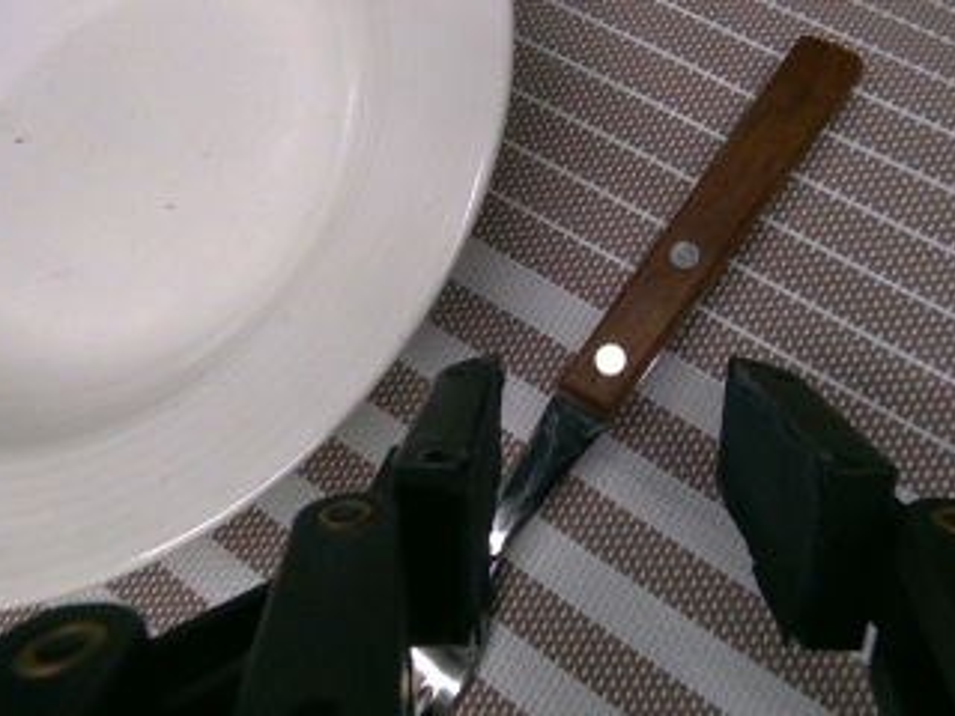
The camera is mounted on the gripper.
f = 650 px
**Edge to edge, how wide is the handle seen at x=801, y=96? [cm]**
1.5 cm.

**i need the depth for the handle seen at x=801, y=96
[cm]**
14.6 cm.

**Let me know the length of the handle seen at x=801, y=96. [cm]**
10.0 cm.

